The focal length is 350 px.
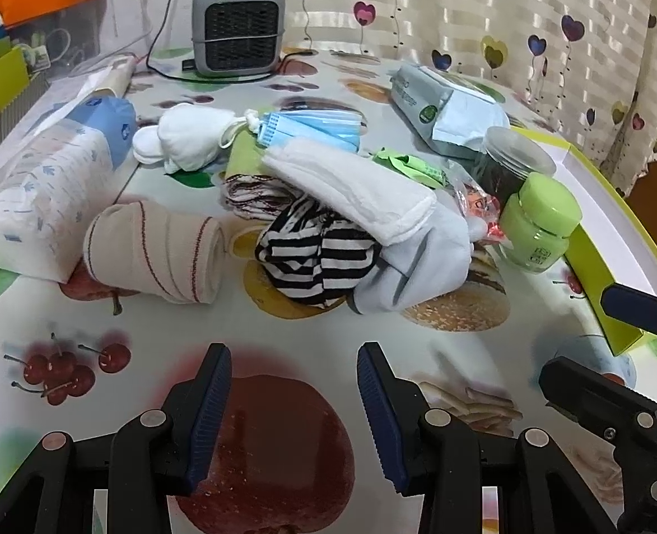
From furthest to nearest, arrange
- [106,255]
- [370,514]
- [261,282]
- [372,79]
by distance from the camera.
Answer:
[372,79] > [261,282] > [106,255] > [370,514]

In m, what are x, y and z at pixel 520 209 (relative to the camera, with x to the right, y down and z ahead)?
(0.137, -0.039, 0.216)

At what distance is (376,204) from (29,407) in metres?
0.209

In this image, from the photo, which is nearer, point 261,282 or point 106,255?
point 106,255

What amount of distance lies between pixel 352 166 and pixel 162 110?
264 millimetres

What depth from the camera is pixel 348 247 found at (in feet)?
0.567

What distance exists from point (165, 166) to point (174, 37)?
500mm

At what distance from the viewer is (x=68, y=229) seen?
0.523 ft

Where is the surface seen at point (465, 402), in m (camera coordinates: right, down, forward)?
(0.074, 0.071, 0.163)

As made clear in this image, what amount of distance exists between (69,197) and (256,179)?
11.6 centimetres

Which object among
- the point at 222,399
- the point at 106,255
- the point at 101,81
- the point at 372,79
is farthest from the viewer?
the point at 372,79

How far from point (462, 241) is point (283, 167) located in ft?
0.350

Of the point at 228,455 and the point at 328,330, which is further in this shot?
the point at 328,330

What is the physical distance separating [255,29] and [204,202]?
27.8cm

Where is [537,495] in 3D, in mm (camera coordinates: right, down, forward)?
(46, 48, 51)

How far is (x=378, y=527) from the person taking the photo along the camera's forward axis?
11.9 centimetres

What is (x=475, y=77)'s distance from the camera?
0.637 metres

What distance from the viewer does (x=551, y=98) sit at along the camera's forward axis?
2.164 feet

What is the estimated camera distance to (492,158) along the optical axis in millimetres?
246

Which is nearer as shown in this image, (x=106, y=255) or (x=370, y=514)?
(x=370, y=514)

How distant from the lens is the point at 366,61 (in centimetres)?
52.8

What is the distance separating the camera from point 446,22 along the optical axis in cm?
53.2

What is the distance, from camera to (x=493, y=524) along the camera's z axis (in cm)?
12.0
